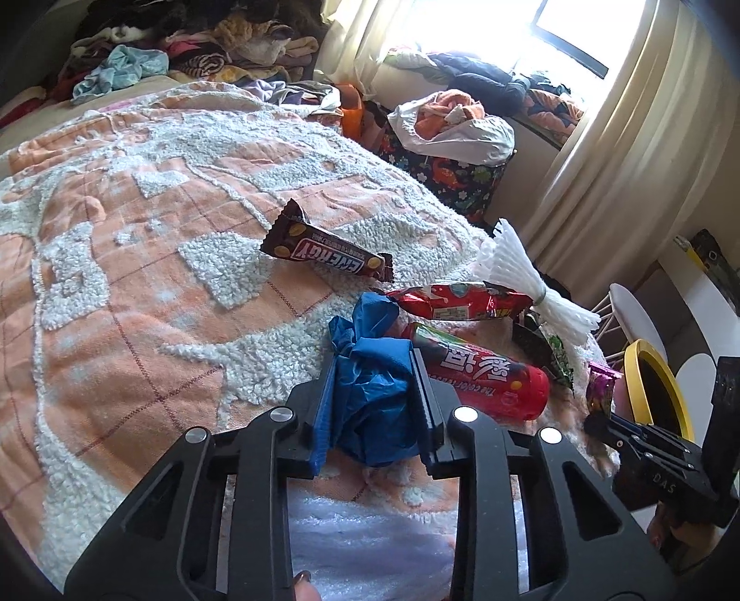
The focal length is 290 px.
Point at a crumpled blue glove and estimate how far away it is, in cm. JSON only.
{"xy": [370, 407], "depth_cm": 9.4}
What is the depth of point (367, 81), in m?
1.235
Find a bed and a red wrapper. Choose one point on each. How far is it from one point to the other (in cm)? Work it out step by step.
Bed: pixel (139, 287), depth ~ 10.8 cm
Red wrapper: pixel (458, 301), depth ~ 16.1 cm
Gap in the image plane ~ 16.7 cm
Depth gap = 16.1 - 10.8 = 5.3 cm
Straight-line distance = sqrt(gap in the image plane**2 + depth gap**2) = sqrt(16.7**2 + 5.3**2) = 17.5 cm
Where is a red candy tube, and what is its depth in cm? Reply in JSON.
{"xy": [481, 379], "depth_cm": 12.9}
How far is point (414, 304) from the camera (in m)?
0.147
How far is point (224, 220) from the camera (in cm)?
15.9
